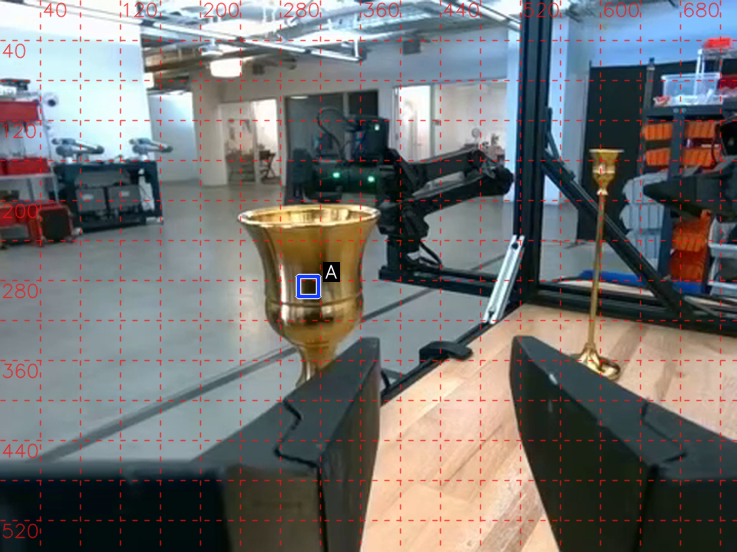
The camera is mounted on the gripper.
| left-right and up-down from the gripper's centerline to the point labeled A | left: 1.2 in and up: 0.4 in |
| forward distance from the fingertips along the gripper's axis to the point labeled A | 0.5 in |
